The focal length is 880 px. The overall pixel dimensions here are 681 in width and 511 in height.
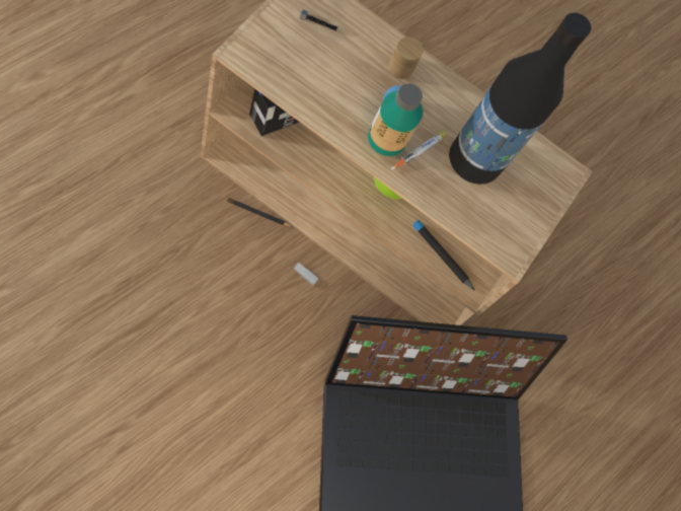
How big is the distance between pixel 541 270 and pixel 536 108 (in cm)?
53.5

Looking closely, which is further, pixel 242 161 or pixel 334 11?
pixel 242 161

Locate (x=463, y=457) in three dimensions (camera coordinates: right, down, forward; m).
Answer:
(0.185, 0.303, 1.316)

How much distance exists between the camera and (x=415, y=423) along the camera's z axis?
51.98 inches

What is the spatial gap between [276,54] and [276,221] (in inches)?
12.44

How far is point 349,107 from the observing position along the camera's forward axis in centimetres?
116.1

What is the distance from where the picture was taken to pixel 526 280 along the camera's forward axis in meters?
1.46

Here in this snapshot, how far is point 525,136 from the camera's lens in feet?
3.42

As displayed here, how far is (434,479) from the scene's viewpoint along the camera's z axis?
1.30m

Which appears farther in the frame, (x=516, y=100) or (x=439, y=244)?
(x=439, y=244)

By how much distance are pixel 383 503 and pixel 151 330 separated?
0.42 m

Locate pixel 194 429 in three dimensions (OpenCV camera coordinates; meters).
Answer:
(-0.212, 0.251, 1.263)

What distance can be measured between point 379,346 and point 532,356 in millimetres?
223

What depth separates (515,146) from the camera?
1.06m

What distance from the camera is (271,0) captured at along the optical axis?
47.07 inches

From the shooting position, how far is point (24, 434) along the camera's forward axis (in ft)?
3.98

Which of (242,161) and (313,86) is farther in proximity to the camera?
(242,161)
